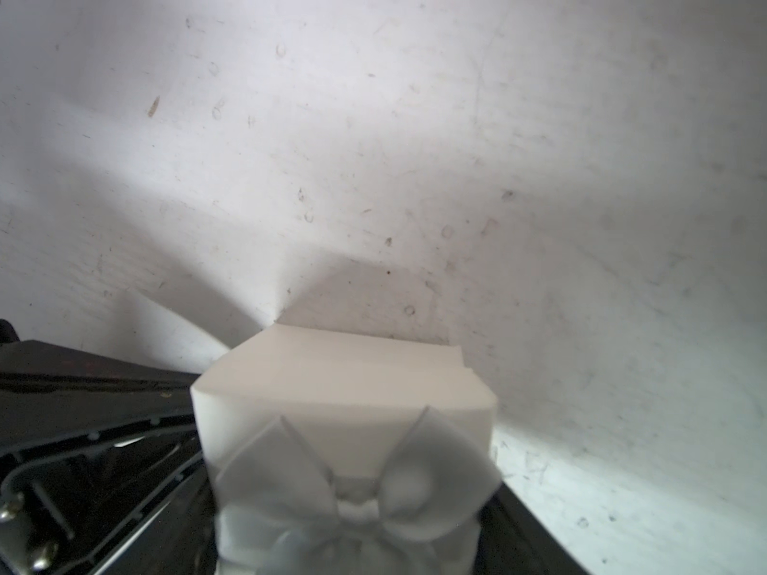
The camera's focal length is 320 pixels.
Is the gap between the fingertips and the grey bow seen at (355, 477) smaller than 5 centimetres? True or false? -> True
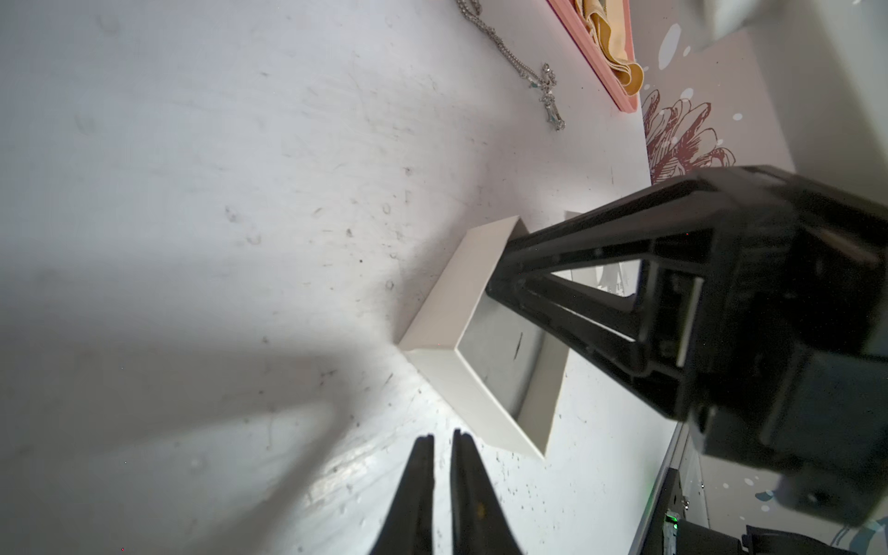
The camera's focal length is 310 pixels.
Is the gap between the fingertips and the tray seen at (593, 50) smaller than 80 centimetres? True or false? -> True
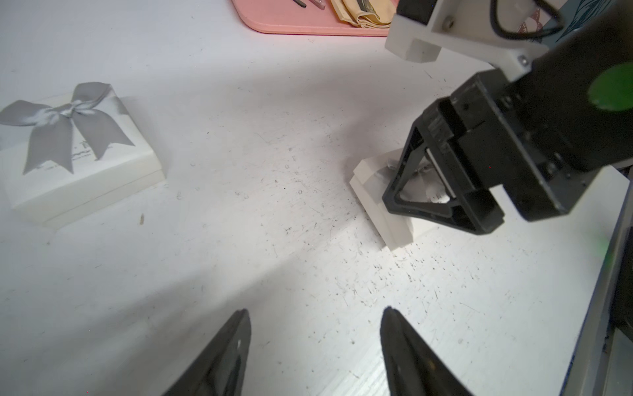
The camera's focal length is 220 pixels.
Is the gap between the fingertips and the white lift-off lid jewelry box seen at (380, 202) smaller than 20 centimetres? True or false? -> True
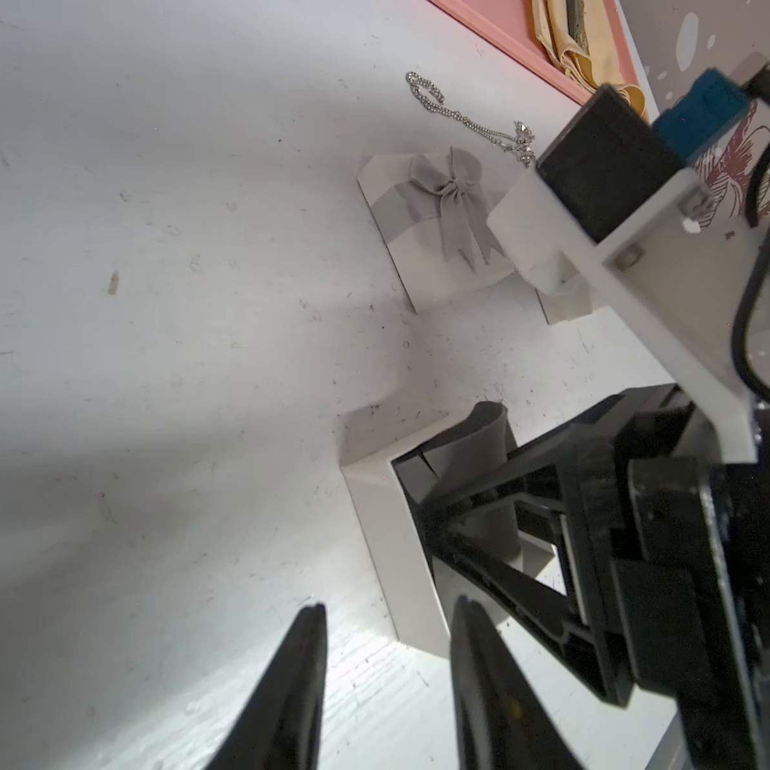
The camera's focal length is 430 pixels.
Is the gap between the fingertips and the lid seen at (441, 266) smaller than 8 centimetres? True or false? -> False
